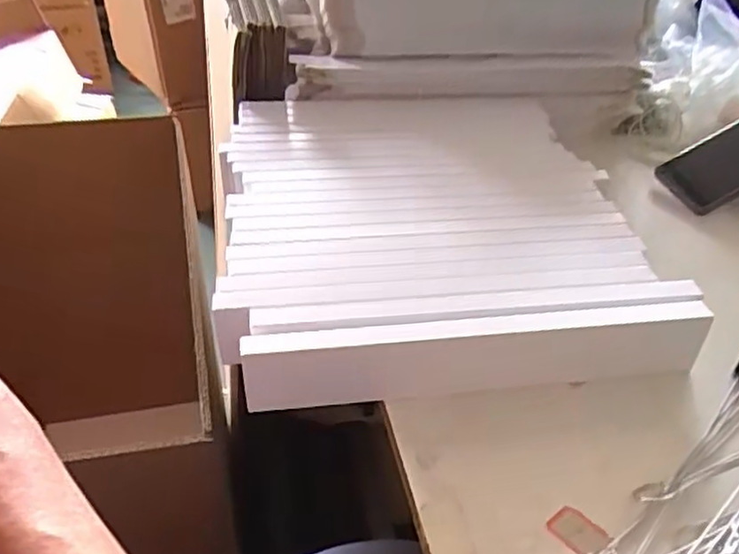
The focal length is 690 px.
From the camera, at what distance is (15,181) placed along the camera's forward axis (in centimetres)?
102.7

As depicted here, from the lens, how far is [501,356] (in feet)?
1.462

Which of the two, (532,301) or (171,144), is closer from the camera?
(532,301)

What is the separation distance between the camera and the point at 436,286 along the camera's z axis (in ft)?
1.542

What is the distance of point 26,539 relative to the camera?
10.50 inches

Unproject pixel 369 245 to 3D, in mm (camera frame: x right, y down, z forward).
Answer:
(1, -23, 514)

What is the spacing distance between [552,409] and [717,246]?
26.9cm

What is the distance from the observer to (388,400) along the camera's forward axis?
455 millimetres

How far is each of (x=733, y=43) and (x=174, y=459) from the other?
1041mm

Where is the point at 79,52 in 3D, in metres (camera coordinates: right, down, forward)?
(-1.041, -0.802, 2.580)

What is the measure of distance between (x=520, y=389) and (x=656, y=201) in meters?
0.307

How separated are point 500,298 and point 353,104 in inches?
13.10

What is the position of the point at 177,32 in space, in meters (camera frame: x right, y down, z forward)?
(-0.523, -0.664, 1.954)

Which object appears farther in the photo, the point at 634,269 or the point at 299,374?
the point at 634,269

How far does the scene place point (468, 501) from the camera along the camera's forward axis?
399 mm

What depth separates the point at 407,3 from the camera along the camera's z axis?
2.559ft

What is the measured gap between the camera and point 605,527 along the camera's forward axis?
382 mm

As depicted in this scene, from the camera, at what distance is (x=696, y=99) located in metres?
0.741

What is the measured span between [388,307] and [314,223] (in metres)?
0.117

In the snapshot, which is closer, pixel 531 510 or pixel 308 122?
pixel 531 510

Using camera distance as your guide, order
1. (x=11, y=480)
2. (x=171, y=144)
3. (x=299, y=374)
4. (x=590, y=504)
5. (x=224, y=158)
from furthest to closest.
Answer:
(x=171, y=144) > (x=224, y=158) > (x=299, y=374) > (x=590, y=504) > (x=11, y=480)

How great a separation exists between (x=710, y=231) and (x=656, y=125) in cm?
18.1

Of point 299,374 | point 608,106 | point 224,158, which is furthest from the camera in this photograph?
point 608,106
